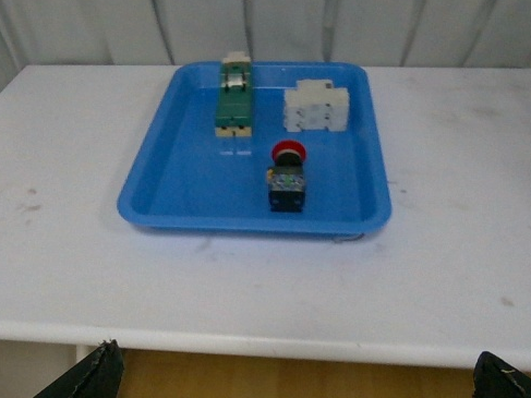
Operator: Would the white terminal block seen at (314, 107) go between two walls 4 centimetres apart?
Robot: Nope
Operator: At what distance from the camera does the white terminal block seen at (314, 107) appear? Answer in a sentence.
Robot: I'd estimate 52.3 centimetres.
